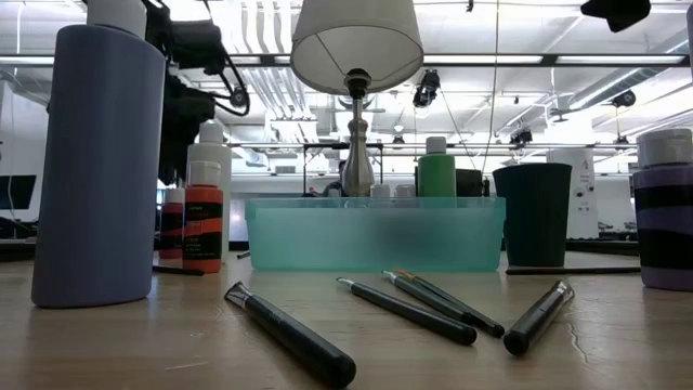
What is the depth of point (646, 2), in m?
0.436
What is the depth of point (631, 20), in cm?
43.3
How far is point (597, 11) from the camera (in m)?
0.415
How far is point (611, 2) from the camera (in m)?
0.419
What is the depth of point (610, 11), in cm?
41.8
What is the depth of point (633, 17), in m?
0.428
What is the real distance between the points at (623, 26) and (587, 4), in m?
0.082
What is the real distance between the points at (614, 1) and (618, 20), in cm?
2.5
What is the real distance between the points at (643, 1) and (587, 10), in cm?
8.9
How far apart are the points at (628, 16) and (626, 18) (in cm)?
0.5
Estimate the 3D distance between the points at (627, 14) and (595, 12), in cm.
4.4
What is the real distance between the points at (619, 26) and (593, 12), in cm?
7.6
